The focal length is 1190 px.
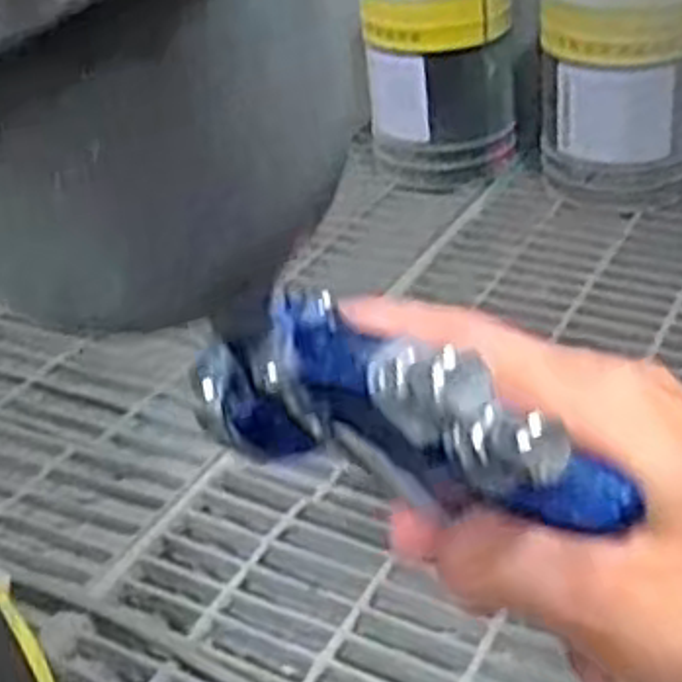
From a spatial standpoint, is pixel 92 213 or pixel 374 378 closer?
pixel 92 213

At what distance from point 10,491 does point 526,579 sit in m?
1.293

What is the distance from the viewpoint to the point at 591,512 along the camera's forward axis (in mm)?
251

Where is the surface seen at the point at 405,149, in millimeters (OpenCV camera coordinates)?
(109, -324, 1999)

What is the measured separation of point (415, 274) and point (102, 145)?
1.552m

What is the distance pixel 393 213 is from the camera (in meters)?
1.995

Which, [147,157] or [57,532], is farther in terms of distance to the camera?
[57,532]

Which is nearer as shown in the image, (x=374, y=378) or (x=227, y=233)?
(x=227, y=233)

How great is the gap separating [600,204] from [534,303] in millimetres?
325

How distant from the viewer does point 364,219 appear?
77.55 inches

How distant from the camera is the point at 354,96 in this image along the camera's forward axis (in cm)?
220.9

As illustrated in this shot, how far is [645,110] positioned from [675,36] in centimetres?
11.6

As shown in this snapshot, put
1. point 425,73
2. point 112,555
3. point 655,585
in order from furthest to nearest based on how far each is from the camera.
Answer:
point 425,73
point 112,555
point 655,585

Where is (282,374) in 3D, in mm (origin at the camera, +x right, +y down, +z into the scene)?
(-14, 8, 281)

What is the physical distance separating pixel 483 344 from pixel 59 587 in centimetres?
108.8

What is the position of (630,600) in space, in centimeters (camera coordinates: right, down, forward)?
(6.1, 5.4, 24.9)

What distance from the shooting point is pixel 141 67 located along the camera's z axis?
0.169m

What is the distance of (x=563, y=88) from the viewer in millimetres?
1808

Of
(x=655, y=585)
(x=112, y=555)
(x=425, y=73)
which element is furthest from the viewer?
(x=425, y=73)

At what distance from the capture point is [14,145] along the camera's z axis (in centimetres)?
17.0

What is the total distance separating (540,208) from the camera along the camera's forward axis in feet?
6.117

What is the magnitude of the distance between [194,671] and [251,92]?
107.7 centimetres

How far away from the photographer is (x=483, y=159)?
201.0 cm
